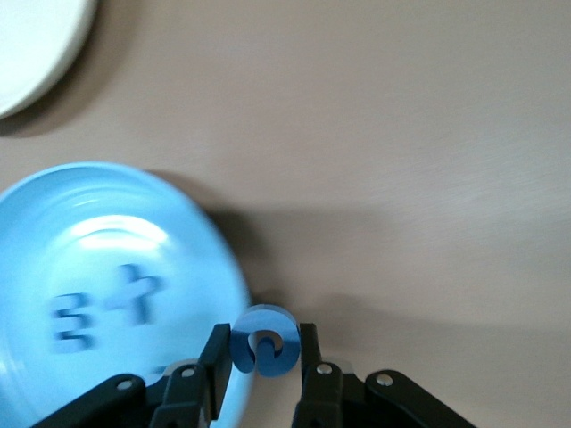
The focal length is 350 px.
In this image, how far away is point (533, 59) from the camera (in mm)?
179

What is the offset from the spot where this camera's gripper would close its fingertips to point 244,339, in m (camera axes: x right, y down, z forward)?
(-0.007, -0.009, -0.023)

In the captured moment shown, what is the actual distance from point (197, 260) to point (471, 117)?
171mm

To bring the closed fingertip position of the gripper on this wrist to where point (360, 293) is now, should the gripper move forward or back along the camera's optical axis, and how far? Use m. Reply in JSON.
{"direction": "forward", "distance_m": 0.031}

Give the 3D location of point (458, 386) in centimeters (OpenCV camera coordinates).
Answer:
(9.3, 9.3, 18.6)

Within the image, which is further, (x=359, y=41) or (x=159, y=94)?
(x=159, y=94)

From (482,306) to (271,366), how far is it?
0.393 feet

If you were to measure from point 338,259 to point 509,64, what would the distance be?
0.453 feet

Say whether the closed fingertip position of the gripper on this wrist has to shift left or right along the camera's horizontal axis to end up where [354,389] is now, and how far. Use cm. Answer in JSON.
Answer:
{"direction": "right", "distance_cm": 3.3}

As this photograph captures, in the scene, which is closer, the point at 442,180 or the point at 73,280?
the point at 442,180

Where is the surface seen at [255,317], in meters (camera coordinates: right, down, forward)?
(-0.013, 0.042, 0.140)

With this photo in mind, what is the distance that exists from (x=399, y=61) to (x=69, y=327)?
0.258 metres

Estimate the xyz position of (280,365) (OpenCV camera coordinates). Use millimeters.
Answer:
(-3, 61, 140)

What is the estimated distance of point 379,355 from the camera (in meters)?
0.193

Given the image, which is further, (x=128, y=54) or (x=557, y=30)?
(x=128, y=54)

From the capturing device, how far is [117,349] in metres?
0.214

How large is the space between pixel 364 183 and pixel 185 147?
4.36 inches

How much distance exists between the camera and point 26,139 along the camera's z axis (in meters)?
0.235

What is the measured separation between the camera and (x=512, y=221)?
0.181m

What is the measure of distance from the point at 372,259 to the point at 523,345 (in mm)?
89

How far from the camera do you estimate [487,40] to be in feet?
0.599

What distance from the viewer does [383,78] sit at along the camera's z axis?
0.631 feet

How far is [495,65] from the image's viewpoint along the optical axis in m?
0.182

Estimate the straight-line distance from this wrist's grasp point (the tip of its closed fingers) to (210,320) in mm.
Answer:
49

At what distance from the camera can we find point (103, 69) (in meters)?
0.224
